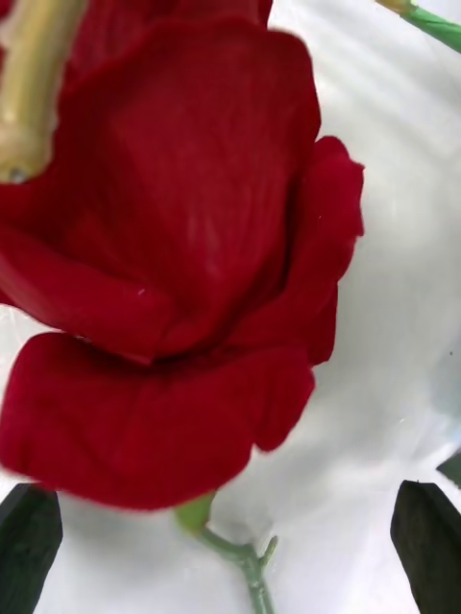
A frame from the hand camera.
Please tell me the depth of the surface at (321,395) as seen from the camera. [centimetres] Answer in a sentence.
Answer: In this image, the depth of the surface at (321,395) is roughly 11.6 cm.
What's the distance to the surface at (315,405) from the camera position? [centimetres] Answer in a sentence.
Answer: The depth of the surface at (315,405) is 11.6 cm.
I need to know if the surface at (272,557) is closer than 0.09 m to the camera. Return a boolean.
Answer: False
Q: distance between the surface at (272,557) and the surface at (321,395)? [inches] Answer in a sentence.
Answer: The real-world distance between the surface at (272,557) and the surface at (321,395) is approximately 2.2 in.
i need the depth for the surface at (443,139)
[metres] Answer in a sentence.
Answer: The range from the camera to the surface at (443,139) is 0.110 m.
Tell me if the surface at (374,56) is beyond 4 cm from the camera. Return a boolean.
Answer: True
